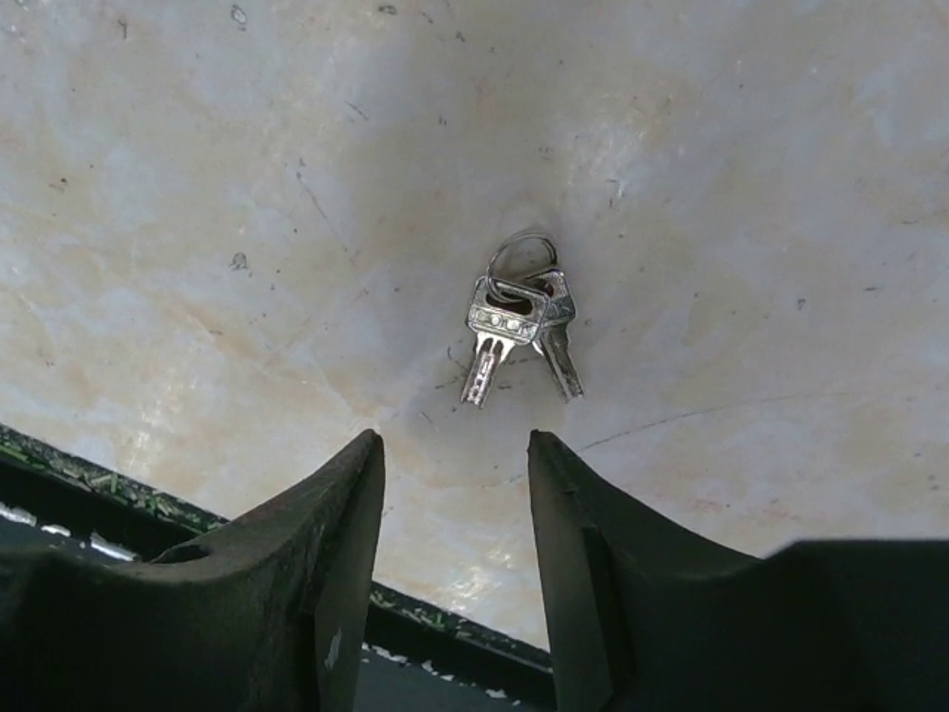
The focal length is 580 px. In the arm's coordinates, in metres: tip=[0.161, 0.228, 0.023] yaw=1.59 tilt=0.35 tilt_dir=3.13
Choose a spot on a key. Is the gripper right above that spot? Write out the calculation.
Key: pixel (498, 325)
Where the gripper would land: (459, 405)
Offset right in the image ≈ 0.009 m
Offset up in the image ≈ 0.026 m
Image right, in the arm's axes = (cos(yaw), sin(yaw)) = (cos(1.59), sin(1.59)) = (-0.019, 1.000)
Image up, in the arm's axes = (-sin(yaw), cos(yaw)) = (-1.000, -0.019)
Move = offset right × image right + offset up × image up = 0.009 × (-0.019, 1.000) + 0.026 × (-1.000, -0.019) = (-0.026, 0.009) m
Target = tip + move = (0.161, 0.228) + (-0.026, 0.009) = (0.135, 0.237) m
Length of the move = √((-0.026)² + 0.009²) = 0.028 m
Lined up (within 0.02 m)? 0.028 ≥ 0.02, so no
